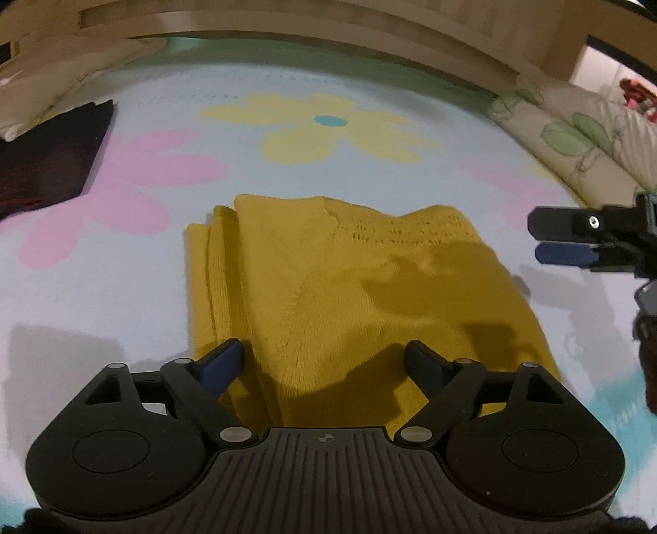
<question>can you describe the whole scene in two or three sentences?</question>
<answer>a folded yellow knit item lies on a bed covered with a pastel flower-print sheet, with a dark piece of fabric off to the left. a black gripper reaches in from the bottom edge, and part of another one shows at the right. pillows and a light wooden bed frame are in the background.</answer>
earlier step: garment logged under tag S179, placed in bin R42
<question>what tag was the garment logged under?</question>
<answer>tag S179</answer>
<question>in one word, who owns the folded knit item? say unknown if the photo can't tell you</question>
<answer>unknown</answer>
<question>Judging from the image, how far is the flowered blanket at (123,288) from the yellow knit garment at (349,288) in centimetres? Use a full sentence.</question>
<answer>Measured in 3D, the distance from the flowered blanket at (123,288) to the yellow knit garment at (349,288) is 14cm.</answer>
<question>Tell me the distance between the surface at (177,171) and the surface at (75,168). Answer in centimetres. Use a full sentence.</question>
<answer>The surface at (177,171) and the surface at (75,168) sit about 11cm from each other.</answer>
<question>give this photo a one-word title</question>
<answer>laundry</answer>
